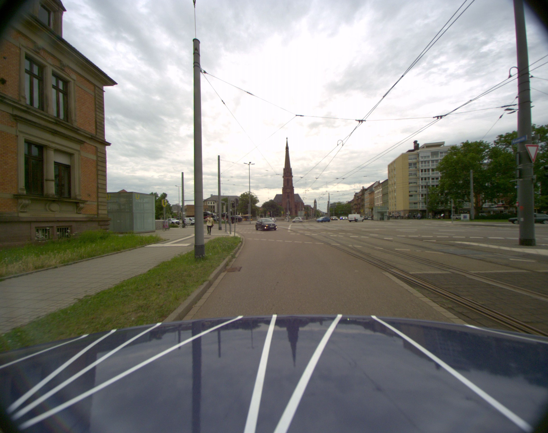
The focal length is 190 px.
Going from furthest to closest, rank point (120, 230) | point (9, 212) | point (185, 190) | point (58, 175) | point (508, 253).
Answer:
point (185, 190) → point (120, 230) → point (58, 175) → point (9, 212) → point (508, 253)

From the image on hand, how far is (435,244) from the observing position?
31.6ft

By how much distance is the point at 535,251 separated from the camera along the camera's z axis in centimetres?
718

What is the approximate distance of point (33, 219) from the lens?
909cm

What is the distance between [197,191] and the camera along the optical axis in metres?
6.32

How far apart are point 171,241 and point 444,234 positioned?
18.5 meters

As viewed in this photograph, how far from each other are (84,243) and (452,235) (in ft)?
68.3

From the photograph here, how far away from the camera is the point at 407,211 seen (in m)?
65.8

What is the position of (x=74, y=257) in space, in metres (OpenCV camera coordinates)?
(-7.10, 1.36, 6.81)

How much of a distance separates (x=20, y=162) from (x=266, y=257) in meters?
12.0

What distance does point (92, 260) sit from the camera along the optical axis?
691 cm

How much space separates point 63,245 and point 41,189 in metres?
3.16

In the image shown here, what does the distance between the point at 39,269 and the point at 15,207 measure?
242 inches

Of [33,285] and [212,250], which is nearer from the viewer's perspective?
[33,285]

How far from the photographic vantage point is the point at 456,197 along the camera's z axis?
166ft

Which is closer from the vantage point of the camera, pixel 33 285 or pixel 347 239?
pixel 33 285

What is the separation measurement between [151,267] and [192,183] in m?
3.02

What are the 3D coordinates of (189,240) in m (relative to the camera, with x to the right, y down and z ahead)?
(-6.18, 1.54, 13.87)

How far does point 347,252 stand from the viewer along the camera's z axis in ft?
26.3

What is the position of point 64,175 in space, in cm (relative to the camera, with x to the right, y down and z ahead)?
(-1206, -249, 1104)

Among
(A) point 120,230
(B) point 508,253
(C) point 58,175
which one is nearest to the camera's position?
(B) point 508,253

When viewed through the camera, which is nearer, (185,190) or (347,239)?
(347,239)

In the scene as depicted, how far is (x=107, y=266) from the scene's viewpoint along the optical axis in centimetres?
645
